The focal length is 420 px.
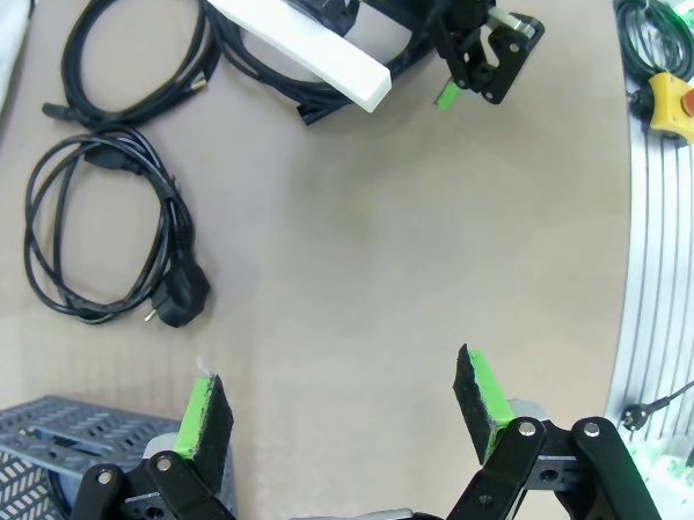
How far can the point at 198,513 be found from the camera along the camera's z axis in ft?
0.240

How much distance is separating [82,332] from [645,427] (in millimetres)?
655

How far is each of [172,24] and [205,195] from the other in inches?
6.38

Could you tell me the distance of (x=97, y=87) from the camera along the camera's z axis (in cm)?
30.4

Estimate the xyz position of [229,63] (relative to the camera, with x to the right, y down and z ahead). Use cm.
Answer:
(-9.3, -15.7, 30.1)

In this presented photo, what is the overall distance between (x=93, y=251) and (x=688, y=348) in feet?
2.310

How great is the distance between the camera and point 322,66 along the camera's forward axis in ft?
0.454

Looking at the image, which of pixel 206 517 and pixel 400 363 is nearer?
pixel 206 517

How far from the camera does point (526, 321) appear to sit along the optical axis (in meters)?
0.297

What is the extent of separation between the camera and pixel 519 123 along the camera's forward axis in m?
0.298

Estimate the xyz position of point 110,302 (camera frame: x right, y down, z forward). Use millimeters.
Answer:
(-191, 34, 303)

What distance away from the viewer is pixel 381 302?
299mm

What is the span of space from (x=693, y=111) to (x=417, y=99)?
0.378m

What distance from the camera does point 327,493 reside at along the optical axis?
299mm

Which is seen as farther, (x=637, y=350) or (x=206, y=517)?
(x=637, y=350)

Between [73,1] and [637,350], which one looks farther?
[637,350]

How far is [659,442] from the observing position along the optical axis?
424 millimetres

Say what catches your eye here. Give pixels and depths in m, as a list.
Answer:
- blue-grey lattice basket (23, 449): 0.187 m
